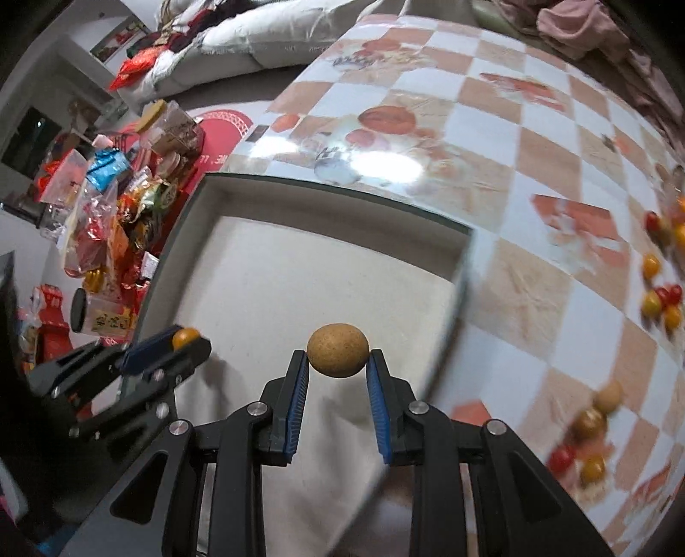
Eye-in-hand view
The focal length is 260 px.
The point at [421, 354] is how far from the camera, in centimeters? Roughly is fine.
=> 15 cm.
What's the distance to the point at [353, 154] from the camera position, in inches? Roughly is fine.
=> 8 in.
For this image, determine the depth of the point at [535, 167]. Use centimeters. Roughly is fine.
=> 15 cm.
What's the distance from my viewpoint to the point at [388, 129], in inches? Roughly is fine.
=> 7 in.
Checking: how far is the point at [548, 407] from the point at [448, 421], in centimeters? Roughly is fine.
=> 12 cm.
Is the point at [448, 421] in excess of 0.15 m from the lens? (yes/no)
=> No.
